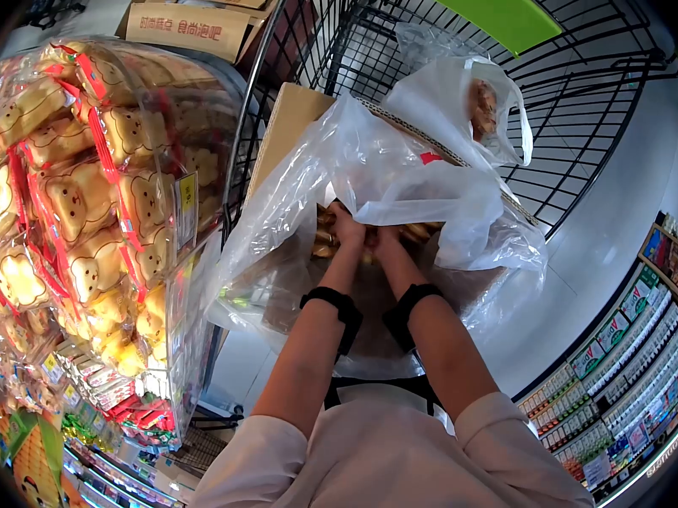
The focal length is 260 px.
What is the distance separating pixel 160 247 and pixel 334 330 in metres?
0.213

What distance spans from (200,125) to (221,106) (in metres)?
0.068

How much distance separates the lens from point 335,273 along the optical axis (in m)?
0.347

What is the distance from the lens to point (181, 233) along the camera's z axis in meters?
0.244

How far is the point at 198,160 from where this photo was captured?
0.255 meters

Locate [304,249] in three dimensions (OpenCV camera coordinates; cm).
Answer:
(-6.2, -0.8, 47.4)

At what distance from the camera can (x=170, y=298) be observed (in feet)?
0.887

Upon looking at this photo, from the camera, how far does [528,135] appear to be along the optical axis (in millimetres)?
217

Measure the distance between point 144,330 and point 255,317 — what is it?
0.172 m

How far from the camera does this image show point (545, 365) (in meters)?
1.897

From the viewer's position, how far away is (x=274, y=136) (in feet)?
0.785

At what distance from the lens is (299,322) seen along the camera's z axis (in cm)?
28.2

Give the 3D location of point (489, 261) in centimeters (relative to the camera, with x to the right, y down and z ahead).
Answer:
(15.6, 0.8, 24.0)

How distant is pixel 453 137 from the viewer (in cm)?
42.5

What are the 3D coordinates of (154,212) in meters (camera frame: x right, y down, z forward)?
(-0.161, -0.037, 0.185)
